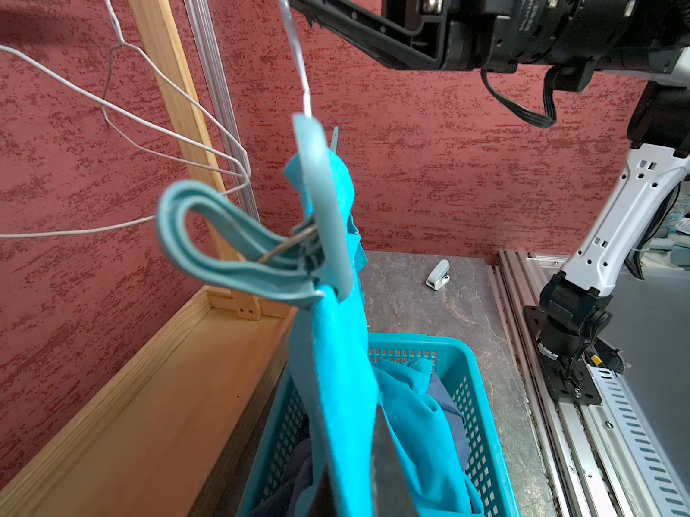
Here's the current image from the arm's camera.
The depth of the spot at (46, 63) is 42.3 centimeters.
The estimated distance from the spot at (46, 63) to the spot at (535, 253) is 101.2 centimeters.
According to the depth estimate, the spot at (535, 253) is 75.5 centimeters from the camera.
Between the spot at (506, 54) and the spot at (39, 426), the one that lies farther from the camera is the spot at (39, 426).
